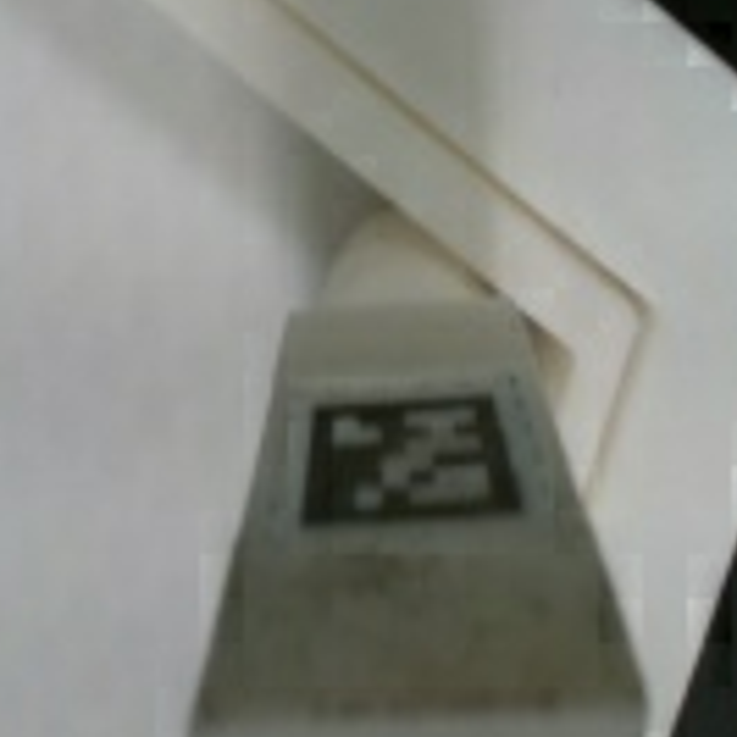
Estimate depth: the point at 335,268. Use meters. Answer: Approx. 0.147 meters.
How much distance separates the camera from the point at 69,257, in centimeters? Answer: Approx. 15.2 centimeters.
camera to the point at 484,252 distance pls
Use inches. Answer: Approx. 4.9 inches.
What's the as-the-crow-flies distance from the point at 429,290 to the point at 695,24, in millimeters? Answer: Approx. 52 millimeters.
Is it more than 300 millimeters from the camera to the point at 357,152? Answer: Nope.
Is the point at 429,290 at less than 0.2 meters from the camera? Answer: Yep.
